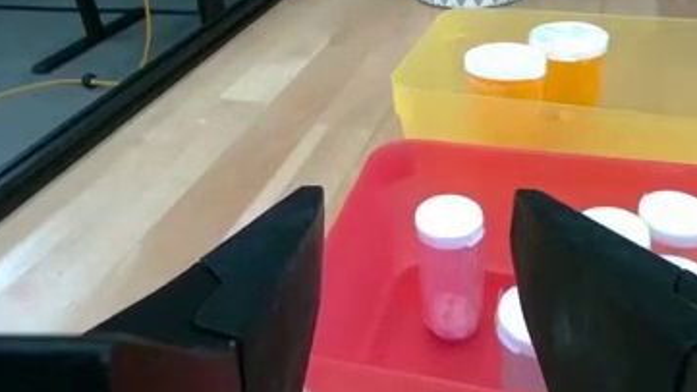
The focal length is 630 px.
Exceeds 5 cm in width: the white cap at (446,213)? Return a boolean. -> false
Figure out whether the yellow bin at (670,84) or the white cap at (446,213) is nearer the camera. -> white cap
